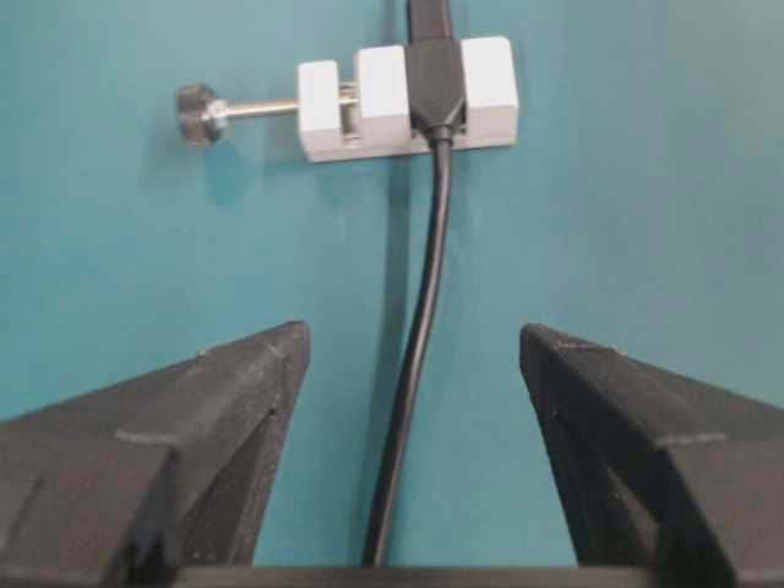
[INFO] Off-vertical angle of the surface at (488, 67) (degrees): 89
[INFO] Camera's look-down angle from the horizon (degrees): 67
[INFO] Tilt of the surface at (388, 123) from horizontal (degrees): 90
